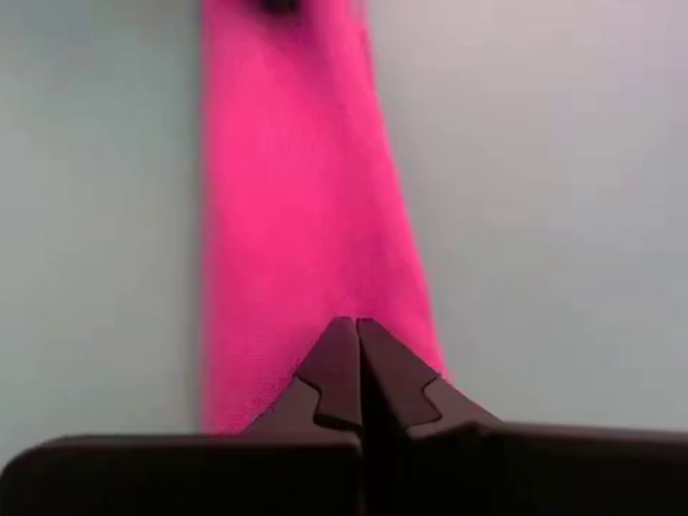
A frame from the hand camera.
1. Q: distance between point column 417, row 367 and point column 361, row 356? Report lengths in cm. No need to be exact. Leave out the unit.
1
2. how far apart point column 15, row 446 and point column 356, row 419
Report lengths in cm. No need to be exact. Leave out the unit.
9
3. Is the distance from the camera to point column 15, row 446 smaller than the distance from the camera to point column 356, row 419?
no
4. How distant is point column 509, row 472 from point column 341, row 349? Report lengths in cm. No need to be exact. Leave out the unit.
5
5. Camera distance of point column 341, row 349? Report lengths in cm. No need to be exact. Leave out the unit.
9
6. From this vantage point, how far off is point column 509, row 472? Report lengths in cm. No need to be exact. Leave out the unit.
4
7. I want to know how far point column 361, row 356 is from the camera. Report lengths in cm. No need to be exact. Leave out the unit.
8
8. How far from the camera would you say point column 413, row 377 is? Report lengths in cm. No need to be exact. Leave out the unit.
8
